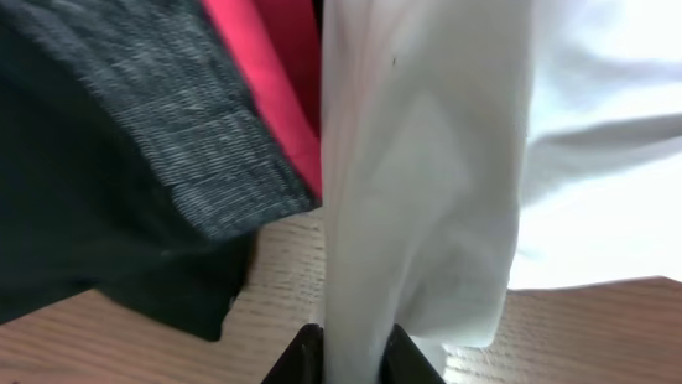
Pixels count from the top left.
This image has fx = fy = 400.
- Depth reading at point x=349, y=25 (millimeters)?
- 122 mm.
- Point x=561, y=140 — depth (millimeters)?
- 140 mm.
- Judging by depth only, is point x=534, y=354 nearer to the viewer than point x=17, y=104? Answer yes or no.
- No.
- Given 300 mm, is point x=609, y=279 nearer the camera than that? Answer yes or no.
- Yes.
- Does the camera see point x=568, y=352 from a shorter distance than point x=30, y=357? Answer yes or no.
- Yes.
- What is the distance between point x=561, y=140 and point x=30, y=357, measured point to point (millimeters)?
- 286 mm.
